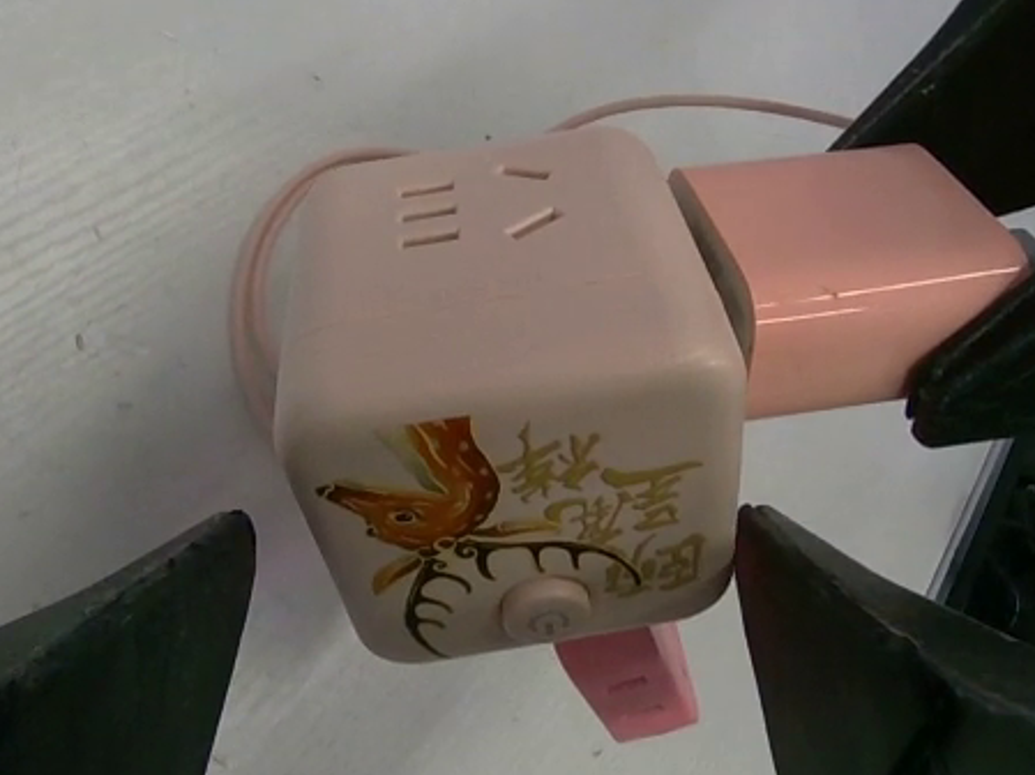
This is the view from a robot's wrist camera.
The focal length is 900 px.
The beige cube-shaped plug is how far from the camera? Round it.
Answer: 0.10 meters from the camera.
How far should the jaws open to grab the beige cube-shaped plug? Round it.
Answer: Around 0.05 meters, I'd say.
